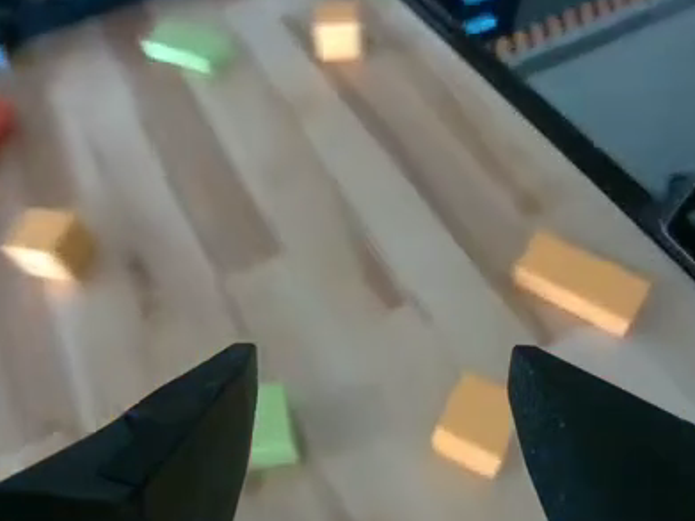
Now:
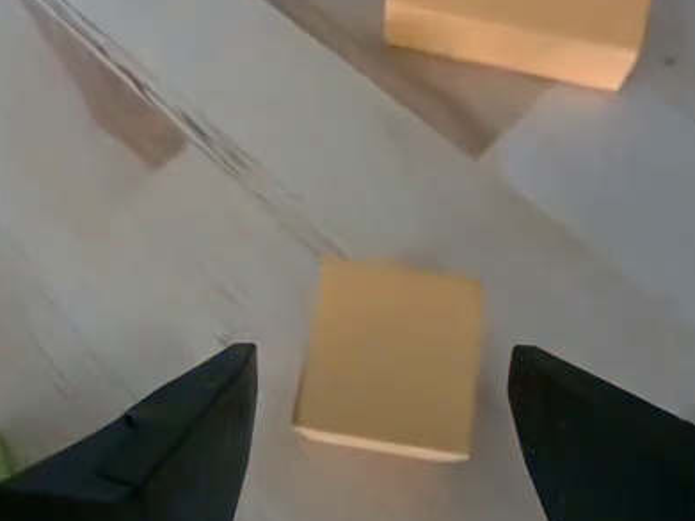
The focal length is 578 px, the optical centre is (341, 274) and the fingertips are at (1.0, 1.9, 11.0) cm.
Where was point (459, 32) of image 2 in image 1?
[549, 290]
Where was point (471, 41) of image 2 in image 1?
[554, 295]
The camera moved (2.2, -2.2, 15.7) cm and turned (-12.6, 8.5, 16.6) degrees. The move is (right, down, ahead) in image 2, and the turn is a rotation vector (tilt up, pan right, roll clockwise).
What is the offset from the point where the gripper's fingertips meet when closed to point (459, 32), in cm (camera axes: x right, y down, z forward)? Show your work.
In image 1: (549, 290)
Lens distortion: small
Without the rotation = (549, 290) rotated by (12.6, -8.5, -16.6) degrees = (439, 117)
Shift in y = 117 − 32 = 85 px
Pixels from centre = 117 − 274 = -157 px
Depth = (focal length × move down − pixels from centre × move ahead) ÷ shift = (578 × (-2.2) − (-157) × 15.7) ÷ 85 = (-1271.6 − (-2464.9)) ÷ 85 = 1193.3 ÷ 85 = 14.0 cm
Right of the camera = (x − centre x) × depth ÷ focal length = (459 − 341) × 14.0 ÷ 578 = 2.9 cm
Down from the camera = (y − centre y) × depth ÷ focal length = (32 − 274) × 14.0 ÷ 578 = -5.9 cm
From the fingertips = (right, down, depth) − fingertips = (2.9, -5.9, 14.0) − (1.0, 1.9, 11.0) = (1.9, -7.8, 3.0) cm
Would closing now pinch that exact spot? no
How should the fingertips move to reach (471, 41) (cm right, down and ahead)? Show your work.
In image 1: (554, 295)
Lens distortion: small
Without the rotation = (554, 295) rotated by (12.6, -8.5, -16.6) degrees = (445, 121)
Shift in y = 121 − 41 = 80 px
Pixels from centre = 121 − 274 = -153 px
Depth = (focal length × move down − pixels from centre × move ahead) ÷ shift = (578 × (-2.2) − (-153) × 15.7) ÷ 80 = (-1271.6 − (-2402.1)) ÷ 80 = 1130.5 ÷ 80 = 14.1 cm
Right of the camera = (x − centre x) × depth ÷ focal length = (471 − 341) × 14.1 ÷ 578 = 3.2 cm
Down from the camera = (y − centre y) × depth ÷ focal length = (41 − 274) × 14.1 ÷ 578 = -5.7 cm
From the fingertips = (right, down, depth) − fingertips = (3.2, -5.7, 14.1) − (1.0, 1.9, 11.0) = (2.2, -7.6, 3.1) cm
Would closing now pinch that exact spot? no
